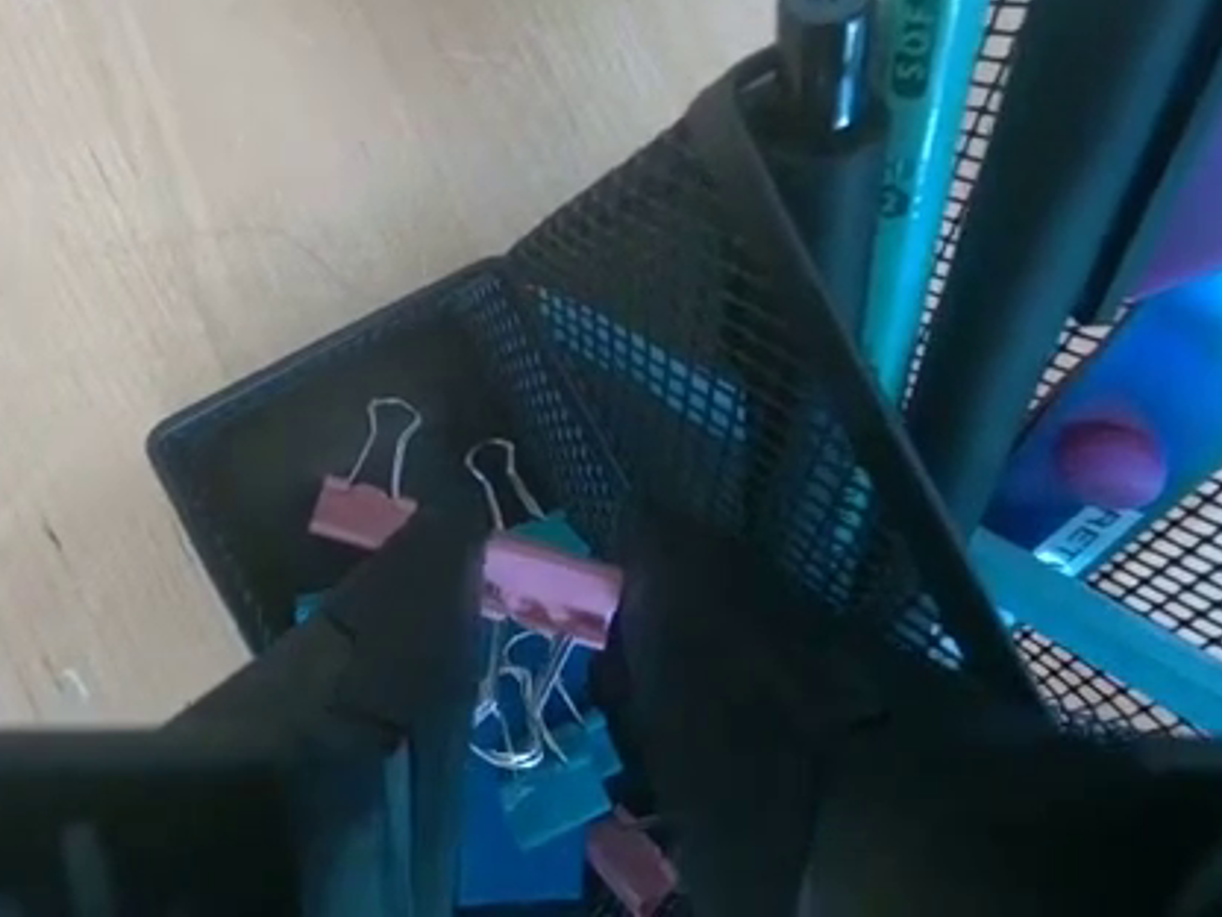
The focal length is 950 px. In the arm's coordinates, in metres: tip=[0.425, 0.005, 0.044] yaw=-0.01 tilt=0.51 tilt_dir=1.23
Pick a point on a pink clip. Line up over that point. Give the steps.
Pink clip: at (633, 868)
Spot straight below the gripper: (491, 535)
Offset right in the picture ≈ 0.020 m
Offset up in the picture ≈ -0.050 m
Picture right, in the arm's axes = (cos(yaw), sin(yaw)) = (cos(-0.01), sin(-0.01)) = (1.000, -0.010)
Picture up, in the arm's axes = (-sin(yaw), cos(yaw)) = (0.010, 1.000)
Move = offset right × picture right + offset up × picture up = 0.020 × (1.000, -0.010) + (-0.050) × (0.010, 1.000) = (0.019, -0.050) m
Target = tip + move = (0.425, 0.005) + (0.019, -0.050) = (0.444, -0.045) m
Distance to move = √(0.019² + (-0.050)²) = 0.053 m
Lined up to begin with (within 0.02 m)? 0.053 ≥ 0.02, so no
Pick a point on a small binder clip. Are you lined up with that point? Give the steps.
Small binder clip: at (359, 515)
Spot straight below the gripper: (491, 535)
Offset right in the picture ≈ -0.022 m
Offset up in the picture ≈ 0.004 m
Picture right, in the arm's axes = (cos(yaw), sin(yaw)) = (cos(-0.01), sin(-0.01)) = (1.000, -0.010)
Picture up, in the arm's axes = (-sin(yaw), cos(yaw)) = (0.010, 1.000)
Move = offset right × picture right + offset up × picture up = -0.022 × (1.000, -0.010) + 0.004 × (0.010, 1.000) = (-0.022, 0.004) m
Target = tip + move = (0.425, 0.005) + (-0.022, 0.004) = (0.403, 0.009) m
Distance to move = √((-0.022)² + 0.004²) = 0.022 m
Lined up (within 0.02 m)? 0.022 ≥ 0.02, so no
